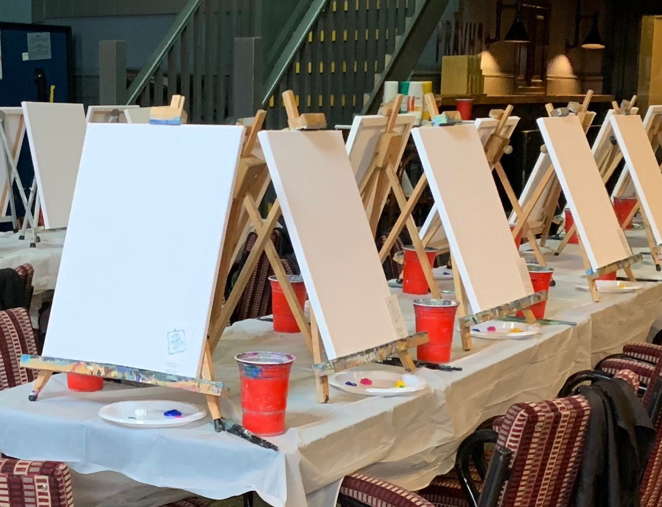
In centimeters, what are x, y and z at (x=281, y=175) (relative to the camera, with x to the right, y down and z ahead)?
(-11, -18, 243)

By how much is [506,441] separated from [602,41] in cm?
981

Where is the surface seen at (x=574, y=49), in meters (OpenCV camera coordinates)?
(2.58, -2.16, 11.28)

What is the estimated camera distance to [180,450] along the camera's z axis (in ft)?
6.88

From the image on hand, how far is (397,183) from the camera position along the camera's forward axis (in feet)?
10.7

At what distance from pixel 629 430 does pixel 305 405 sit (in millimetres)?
696

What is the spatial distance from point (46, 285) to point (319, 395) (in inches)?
92.3

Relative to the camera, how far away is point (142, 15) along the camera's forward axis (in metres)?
9.67

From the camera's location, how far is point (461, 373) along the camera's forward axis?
8.75ft

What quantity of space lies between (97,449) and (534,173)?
9.11 feet

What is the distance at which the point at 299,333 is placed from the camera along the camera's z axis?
3040 mm

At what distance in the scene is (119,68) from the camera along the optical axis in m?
7.36

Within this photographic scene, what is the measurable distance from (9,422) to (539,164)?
2.80 m

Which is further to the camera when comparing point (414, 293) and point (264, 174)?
point (414, 293)

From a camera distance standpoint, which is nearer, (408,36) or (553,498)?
(553,498)

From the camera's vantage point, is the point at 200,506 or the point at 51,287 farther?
the point at 51,287

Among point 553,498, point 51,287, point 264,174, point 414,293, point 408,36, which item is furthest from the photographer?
point 408,36

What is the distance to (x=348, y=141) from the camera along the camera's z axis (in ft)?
10.8

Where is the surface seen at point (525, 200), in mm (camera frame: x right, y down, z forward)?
(880, -242, 4813)

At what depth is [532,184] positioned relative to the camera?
4572 mm

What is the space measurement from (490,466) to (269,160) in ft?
2.84

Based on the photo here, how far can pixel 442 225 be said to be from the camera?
3229 millimetres

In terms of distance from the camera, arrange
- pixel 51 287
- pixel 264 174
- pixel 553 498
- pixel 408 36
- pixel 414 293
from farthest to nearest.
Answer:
pixel 408 36 → pixel 51 287 → pixel 414 293 → pixel 264 174 → pixel 553 498
